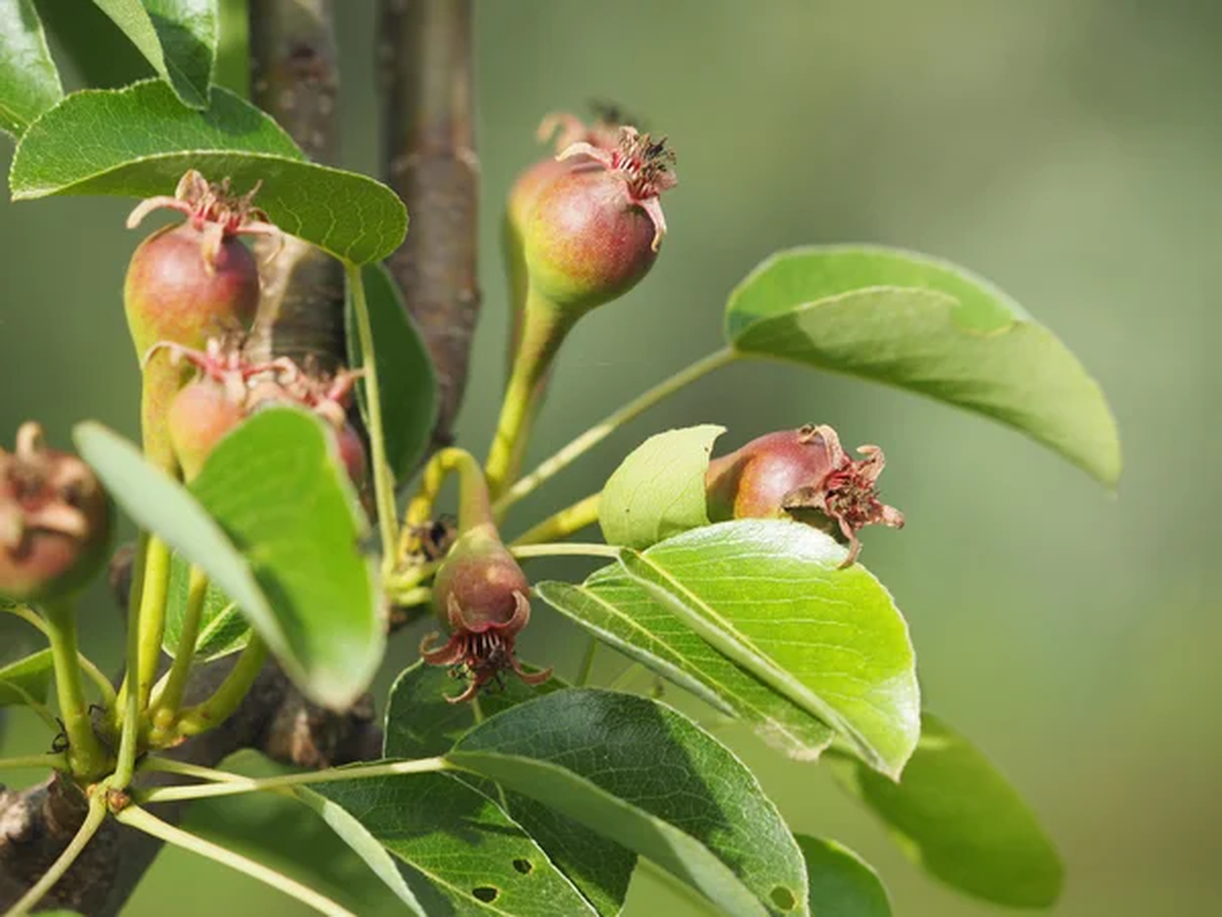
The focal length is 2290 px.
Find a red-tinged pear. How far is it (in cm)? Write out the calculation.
Pixel: (801, 483)
Edge pixels: (707, 473), (903, 516)
Span in pixels = √((903 − 707)² + (516 − 473)²) = 201 px
Physical span ≈ 2.3 cm
Distance = focal length × physical span / span in pixels = 2290 × 2.3 / 201 = 26.2 cm
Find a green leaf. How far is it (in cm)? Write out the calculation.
Pixel: (925, 341)
Edge pixels: (750, 276), (1113, 418)
Span in pixels = √((1113 − 750)² + (418 − 276)²) = 390 px
Physical span ≈ 5.1 cm
Distance = focal length × physical span / span in pixels = 2290 × 5.1 / 390 = 29.9 cm
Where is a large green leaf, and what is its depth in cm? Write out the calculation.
Pixel: (214, 149)
Edge pixels: (35, 125), (406, 214)
Span in pixels = √((406 − 35)² + (214 − 125)²) = 382 px
Physical span ≈ 4.4 cm
Distance = focal length × physical span / span in pixels = 2290 × 4.4 / 382 = 26.4 cm
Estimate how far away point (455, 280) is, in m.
0.359
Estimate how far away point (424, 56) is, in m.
0.371
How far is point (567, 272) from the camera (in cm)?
27.7
